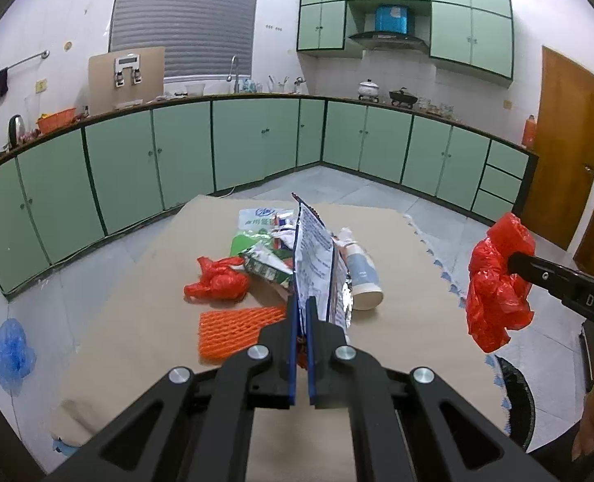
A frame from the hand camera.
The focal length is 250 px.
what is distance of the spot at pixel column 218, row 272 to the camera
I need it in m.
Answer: 0.334 m
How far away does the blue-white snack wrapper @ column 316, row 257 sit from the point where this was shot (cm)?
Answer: 14.7 cm
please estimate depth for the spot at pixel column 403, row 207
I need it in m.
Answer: 1.924 m
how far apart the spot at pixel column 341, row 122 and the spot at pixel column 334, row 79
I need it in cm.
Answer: 85.1 cm
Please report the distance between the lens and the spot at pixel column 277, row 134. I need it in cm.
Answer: 206.0 cm
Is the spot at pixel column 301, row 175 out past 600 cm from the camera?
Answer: no
